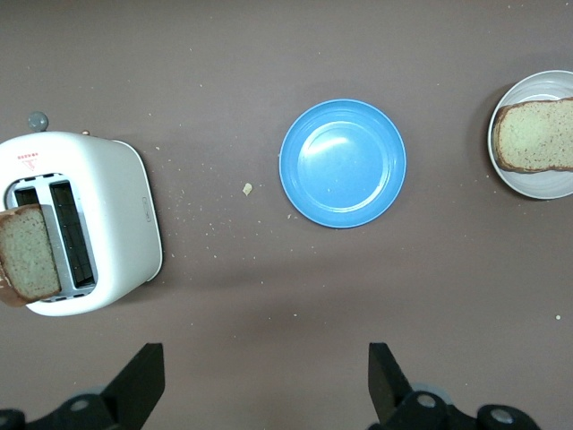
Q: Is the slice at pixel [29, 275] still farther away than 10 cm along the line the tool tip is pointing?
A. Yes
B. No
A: A
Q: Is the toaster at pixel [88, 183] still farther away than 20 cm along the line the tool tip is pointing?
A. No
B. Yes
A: B
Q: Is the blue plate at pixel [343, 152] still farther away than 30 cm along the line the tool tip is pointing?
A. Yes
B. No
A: A
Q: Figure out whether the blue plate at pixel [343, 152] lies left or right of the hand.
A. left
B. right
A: B
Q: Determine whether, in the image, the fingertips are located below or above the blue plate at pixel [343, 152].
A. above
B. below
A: B
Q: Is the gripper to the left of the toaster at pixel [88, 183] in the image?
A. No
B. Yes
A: A
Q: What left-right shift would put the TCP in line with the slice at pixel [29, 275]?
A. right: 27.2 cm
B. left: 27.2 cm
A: B
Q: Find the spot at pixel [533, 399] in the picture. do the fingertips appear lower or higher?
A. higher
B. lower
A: A
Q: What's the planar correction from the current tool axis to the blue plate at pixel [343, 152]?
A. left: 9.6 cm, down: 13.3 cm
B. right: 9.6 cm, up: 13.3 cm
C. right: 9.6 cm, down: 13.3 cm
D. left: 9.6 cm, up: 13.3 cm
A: B
